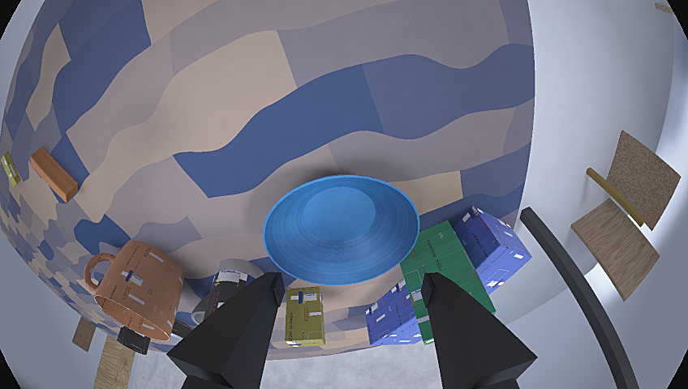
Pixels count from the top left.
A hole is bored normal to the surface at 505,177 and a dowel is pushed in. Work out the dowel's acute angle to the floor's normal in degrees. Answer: 0°.
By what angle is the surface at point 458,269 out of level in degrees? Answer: 90°.
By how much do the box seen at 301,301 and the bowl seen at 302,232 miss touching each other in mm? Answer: 51 millimeters.
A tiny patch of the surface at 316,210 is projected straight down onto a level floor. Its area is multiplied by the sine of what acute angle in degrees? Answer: 90°.
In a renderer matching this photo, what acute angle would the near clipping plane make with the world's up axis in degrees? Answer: 53°.
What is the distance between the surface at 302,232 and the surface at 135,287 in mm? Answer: 180 millimeters.
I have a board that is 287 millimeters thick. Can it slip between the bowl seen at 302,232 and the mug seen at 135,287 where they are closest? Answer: No.
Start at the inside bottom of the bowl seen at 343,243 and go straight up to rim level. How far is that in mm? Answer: 29 millimeters.
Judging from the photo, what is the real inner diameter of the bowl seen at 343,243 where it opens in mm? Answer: 111 millimeters.
